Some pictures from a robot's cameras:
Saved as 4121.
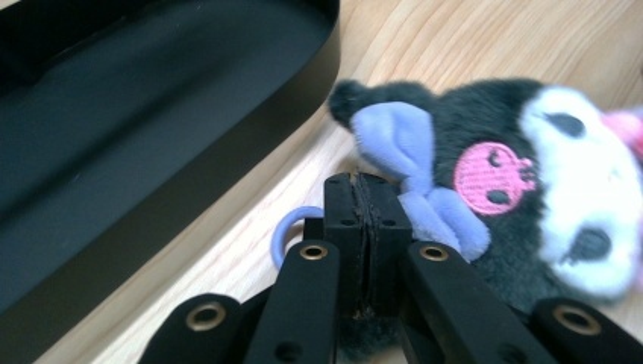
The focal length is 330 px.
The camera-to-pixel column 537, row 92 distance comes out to 9.3 cm.
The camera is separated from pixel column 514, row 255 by 7.5 cm.
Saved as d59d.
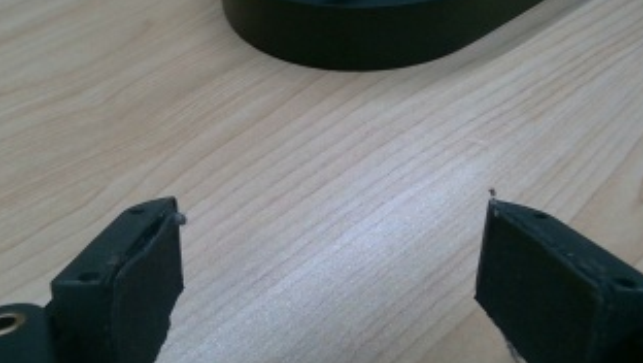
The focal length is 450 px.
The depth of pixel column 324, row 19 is 18.7 cm.
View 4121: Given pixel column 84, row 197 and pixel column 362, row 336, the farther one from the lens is pixel column 84, row 197.
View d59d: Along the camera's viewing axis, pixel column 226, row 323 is 13.2 cm out.
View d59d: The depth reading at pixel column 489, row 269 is 9.5 cm.
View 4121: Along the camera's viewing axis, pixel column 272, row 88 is 16.9 cm out.
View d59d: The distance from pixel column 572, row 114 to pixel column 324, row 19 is 10.4 cm.
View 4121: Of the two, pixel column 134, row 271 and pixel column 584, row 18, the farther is pixel column 584, row 18.
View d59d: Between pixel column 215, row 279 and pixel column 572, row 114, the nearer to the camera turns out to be pixel column 215, row 279.
